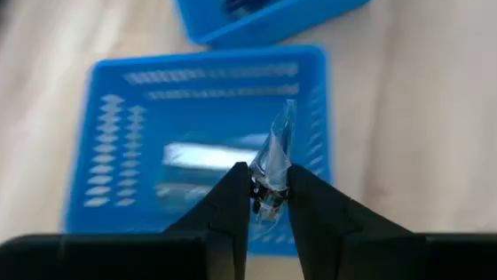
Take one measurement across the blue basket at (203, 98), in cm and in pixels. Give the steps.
True span ≈ 15.0 cm
Edges: (79, 150), (328, 130)
Apparent span = √((328 - 79)² + (150 - 130)²) = 250 px
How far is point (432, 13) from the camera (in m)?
0.214
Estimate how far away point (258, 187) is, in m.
0.100
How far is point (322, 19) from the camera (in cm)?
21.4
